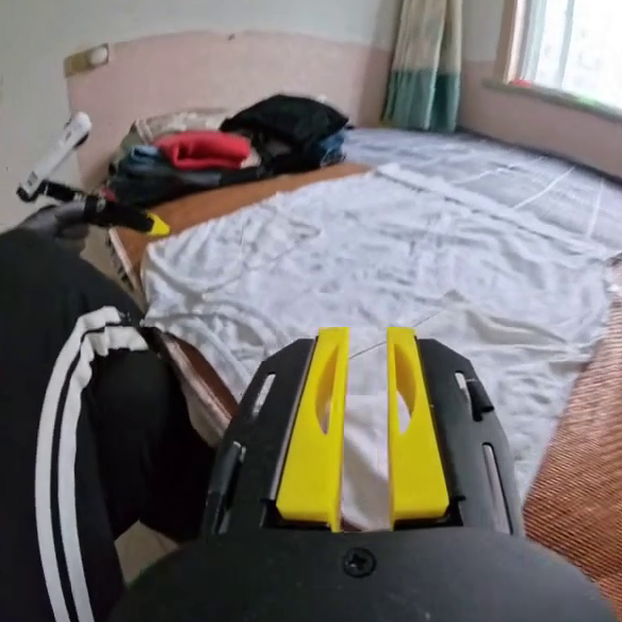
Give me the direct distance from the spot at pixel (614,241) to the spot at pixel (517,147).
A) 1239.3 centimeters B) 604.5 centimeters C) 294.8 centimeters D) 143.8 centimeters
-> D
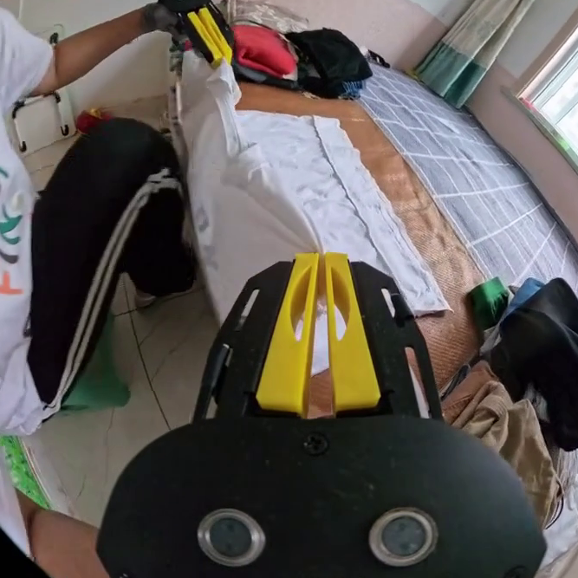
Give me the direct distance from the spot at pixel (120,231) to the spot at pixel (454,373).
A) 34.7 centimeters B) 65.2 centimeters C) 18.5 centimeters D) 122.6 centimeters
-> B
